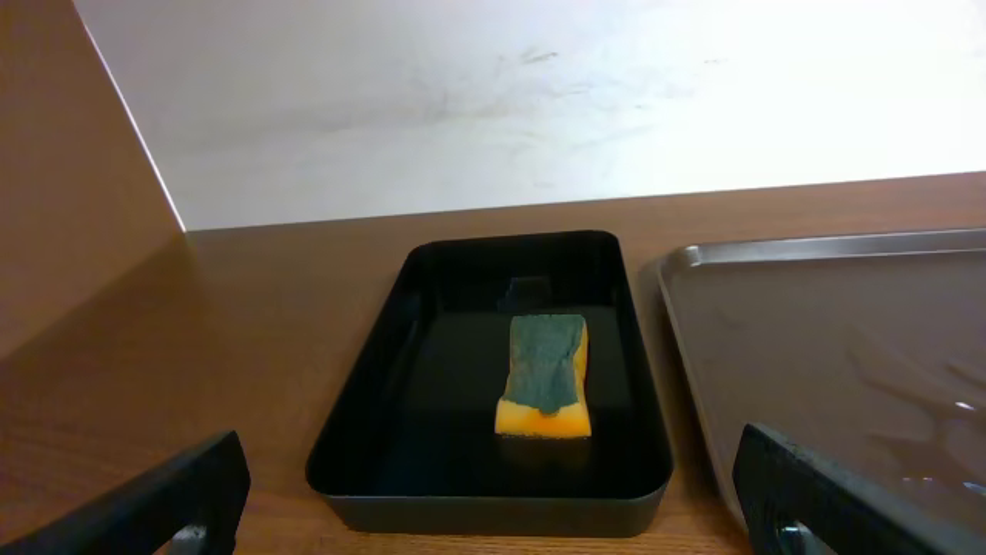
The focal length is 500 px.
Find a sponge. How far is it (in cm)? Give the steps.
Pixel: (543, 410)
Endpoints: (509, 376), (584, 376)
Size in the image = 584 - 509 = 75 px
Real size: about 4.8 cm
Depth = focal length * real size / size in the image = 500 * 4.8 / 75 = 32.0 cm
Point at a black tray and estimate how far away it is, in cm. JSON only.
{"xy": [416, 472], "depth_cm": 29.9}
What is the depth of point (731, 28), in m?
0.499
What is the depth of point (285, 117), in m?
0.598
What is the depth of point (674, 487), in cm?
26.9
